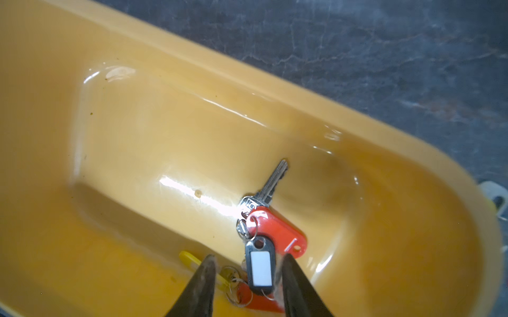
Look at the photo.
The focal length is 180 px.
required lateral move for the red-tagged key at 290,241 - right
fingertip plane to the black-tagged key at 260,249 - 3 centimeters
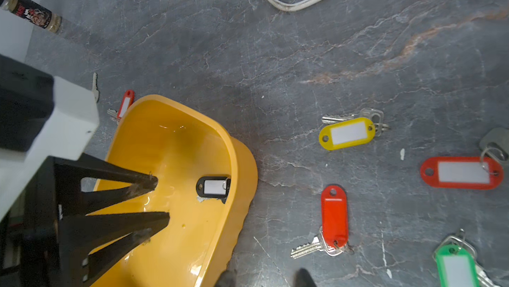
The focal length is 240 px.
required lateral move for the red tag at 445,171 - right
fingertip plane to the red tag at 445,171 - 9 centimeters
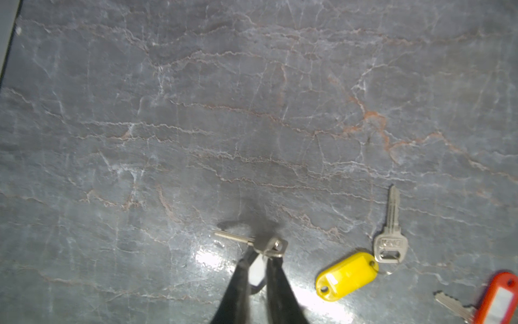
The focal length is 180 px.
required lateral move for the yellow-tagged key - right
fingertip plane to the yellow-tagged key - 2 centimeters
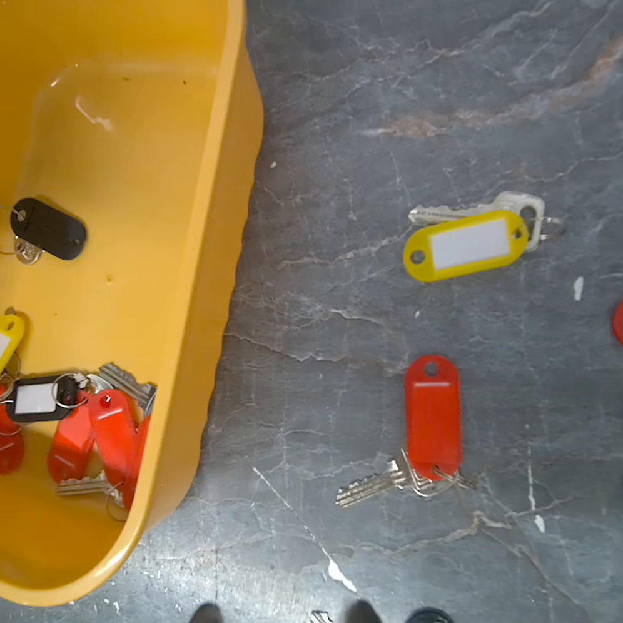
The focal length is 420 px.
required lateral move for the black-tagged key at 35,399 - left
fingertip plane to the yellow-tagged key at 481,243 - 12 centimeters
